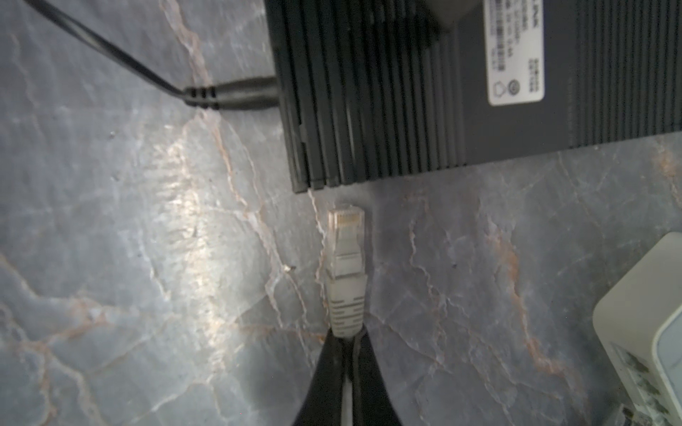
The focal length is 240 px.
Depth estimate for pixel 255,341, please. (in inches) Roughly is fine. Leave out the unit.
4

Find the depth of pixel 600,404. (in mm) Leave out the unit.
132

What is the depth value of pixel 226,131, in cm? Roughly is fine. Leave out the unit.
8

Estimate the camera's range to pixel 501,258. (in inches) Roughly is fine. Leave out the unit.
4

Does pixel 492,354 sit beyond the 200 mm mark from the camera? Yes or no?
No.

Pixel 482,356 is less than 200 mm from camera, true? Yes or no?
Yes.

